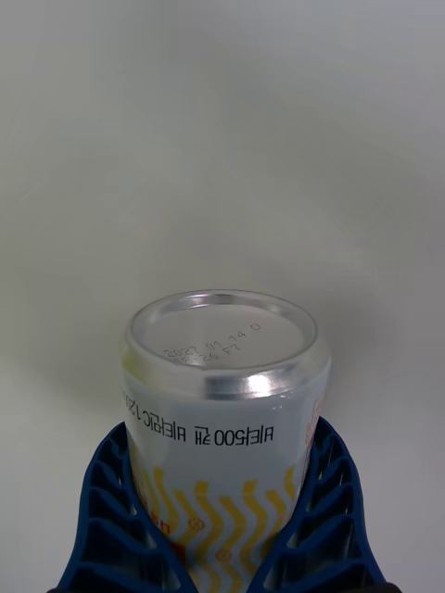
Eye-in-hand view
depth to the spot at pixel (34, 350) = 15.2 cm
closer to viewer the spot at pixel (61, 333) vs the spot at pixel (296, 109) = the spot at pixel (296, 109)
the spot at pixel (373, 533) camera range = 14.7 cm
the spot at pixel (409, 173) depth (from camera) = 10.4 cm
